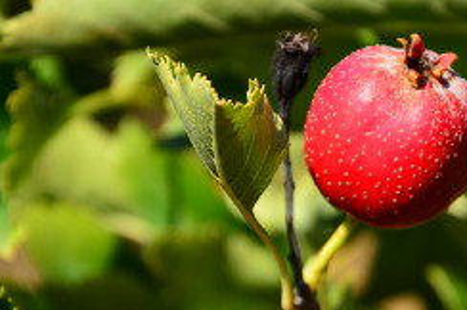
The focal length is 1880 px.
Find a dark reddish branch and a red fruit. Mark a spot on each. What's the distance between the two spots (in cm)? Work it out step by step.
Dark reddish branch: at (303, 297), depth ≈ 21.3 cm
Red fruit: at (395, 134), depth ≈ 19.9 cm
Gap across the image ≈ 2.0 cm
Depth gap = 21.3 - 19.9 = 1.4 cm
Distance = √(gap across the image² + depth gap²) = √(2.0² + 1.4²) = 2.4 cm
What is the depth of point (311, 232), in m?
0.260
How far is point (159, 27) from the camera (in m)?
0.249
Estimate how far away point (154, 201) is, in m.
0.310
